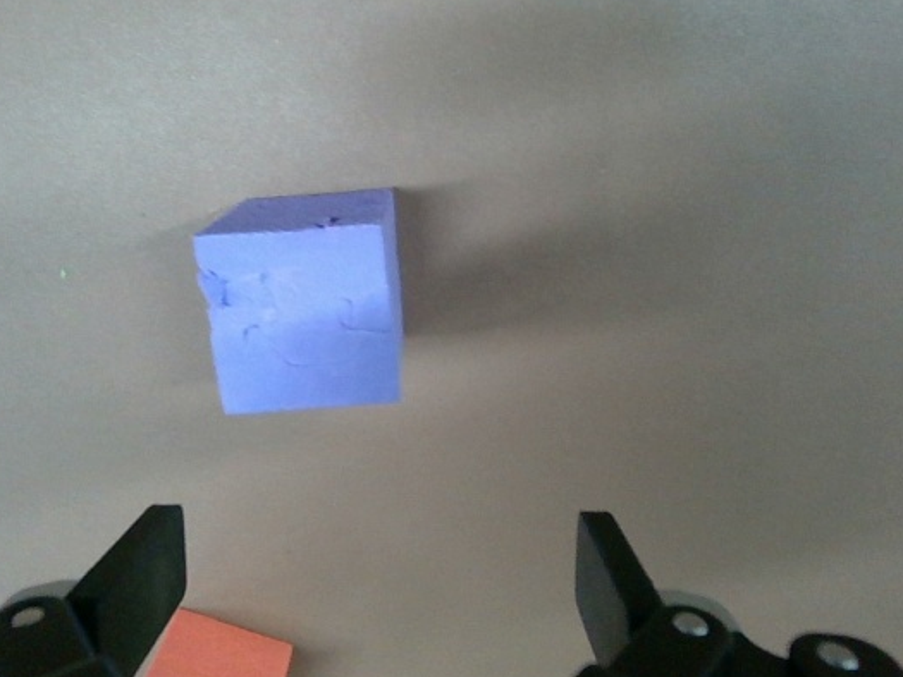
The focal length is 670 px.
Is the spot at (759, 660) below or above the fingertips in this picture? Below.
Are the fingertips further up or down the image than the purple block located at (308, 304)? Down.
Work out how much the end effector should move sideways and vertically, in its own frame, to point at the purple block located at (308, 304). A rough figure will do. 3 cm to the left / 5 cm up.
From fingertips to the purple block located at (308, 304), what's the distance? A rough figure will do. 8 cm.
